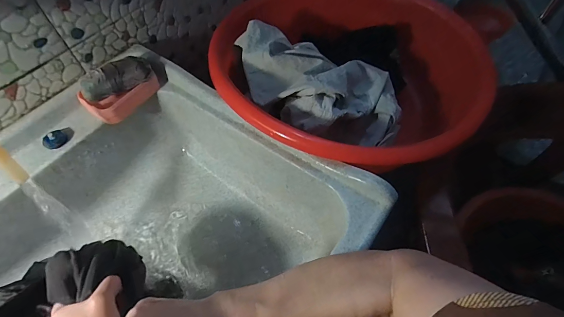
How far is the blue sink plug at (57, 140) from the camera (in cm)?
49.6
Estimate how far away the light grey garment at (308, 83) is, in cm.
58.5
